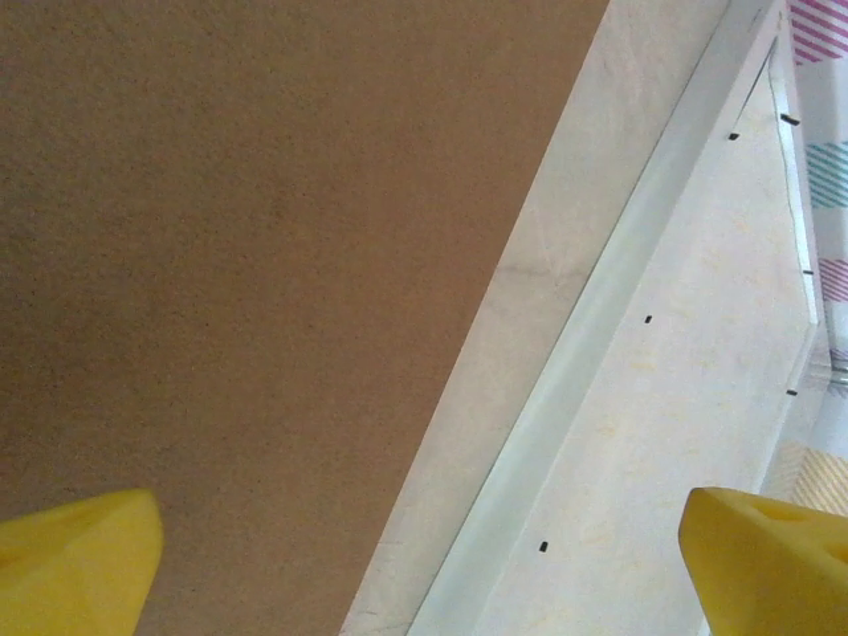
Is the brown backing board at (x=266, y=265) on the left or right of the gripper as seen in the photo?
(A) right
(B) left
B
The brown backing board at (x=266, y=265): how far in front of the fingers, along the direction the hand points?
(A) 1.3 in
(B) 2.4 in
B
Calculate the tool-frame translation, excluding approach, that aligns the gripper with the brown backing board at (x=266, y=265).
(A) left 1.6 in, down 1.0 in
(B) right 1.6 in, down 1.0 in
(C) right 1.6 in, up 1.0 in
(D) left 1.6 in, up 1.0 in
D
